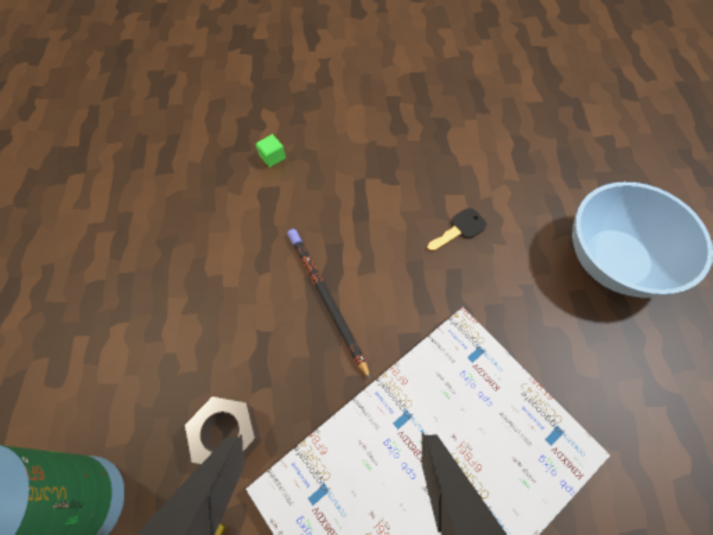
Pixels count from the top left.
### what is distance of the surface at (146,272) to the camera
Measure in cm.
Roughly 34 cm.

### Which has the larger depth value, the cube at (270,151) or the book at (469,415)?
The cube.

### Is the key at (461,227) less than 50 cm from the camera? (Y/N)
Y.

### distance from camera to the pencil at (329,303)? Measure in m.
Roughly 0.32 m.

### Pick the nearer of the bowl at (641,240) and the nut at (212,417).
The nut.

